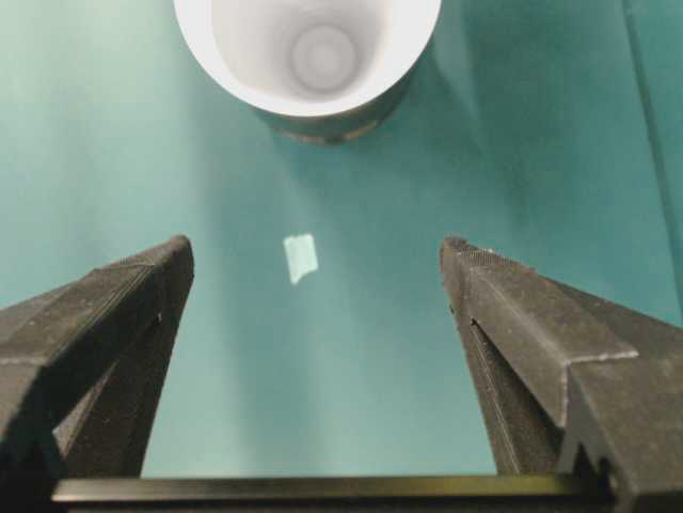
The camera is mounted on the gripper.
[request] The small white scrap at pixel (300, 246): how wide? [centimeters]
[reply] I'd estimate 1.3 centimeters.
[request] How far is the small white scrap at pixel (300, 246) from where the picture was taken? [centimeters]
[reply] Roughly 29.3 centimeters.
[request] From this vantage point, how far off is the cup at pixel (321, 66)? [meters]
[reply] Estimated at 0.284 meters.
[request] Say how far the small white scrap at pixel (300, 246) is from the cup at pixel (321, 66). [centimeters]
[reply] About 7.4 centimeters.
